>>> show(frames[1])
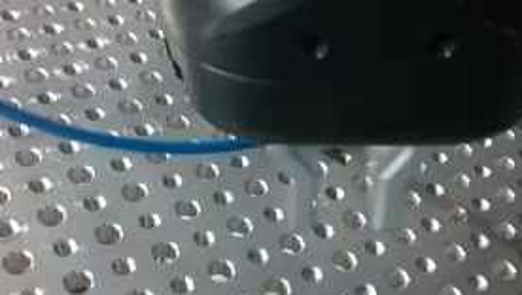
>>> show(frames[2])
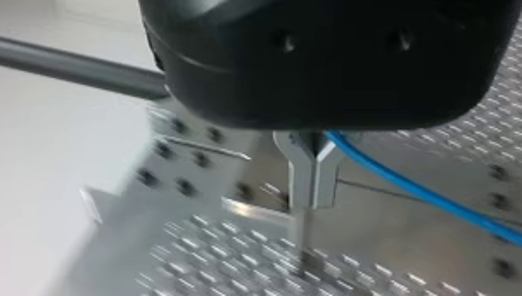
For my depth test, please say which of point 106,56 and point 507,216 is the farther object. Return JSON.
{"estimate": "point 106,56"}
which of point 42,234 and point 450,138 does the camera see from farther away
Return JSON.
{"estimate": "point 42,234"}
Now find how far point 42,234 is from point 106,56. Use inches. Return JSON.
{"estimate_in": 28.3}
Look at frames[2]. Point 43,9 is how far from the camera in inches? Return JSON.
{"estimate_in": 77.8}
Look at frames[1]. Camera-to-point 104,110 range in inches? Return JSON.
{"estimate_in": 9.3}
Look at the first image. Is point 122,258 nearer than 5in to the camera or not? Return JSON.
{"estimate": false}
